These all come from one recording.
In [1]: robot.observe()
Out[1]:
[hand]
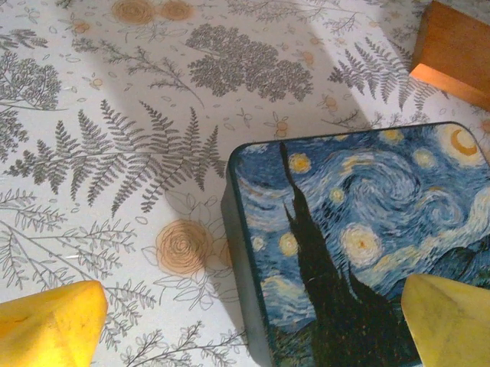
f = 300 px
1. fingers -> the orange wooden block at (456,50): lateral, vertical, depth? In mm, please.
233 millimeters right, 63 millimeters up and 297 millimeters forward
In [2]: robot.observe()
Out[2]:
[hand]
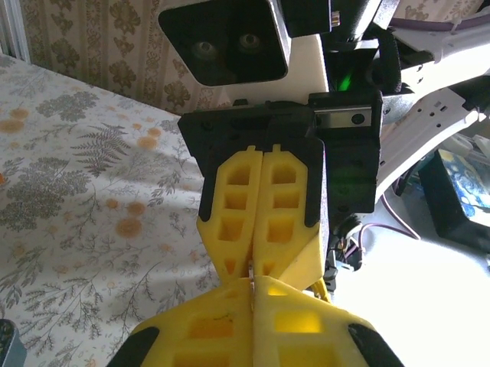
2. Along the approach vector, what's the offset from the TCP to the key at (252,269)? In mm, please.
17 millimeters
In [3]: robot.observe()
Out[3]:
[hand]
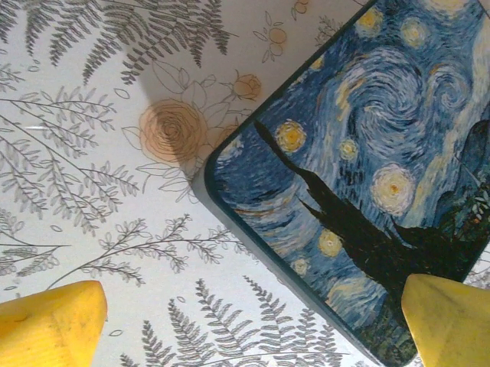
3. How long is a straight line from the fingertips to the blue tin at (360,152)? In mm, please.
77 millimeters
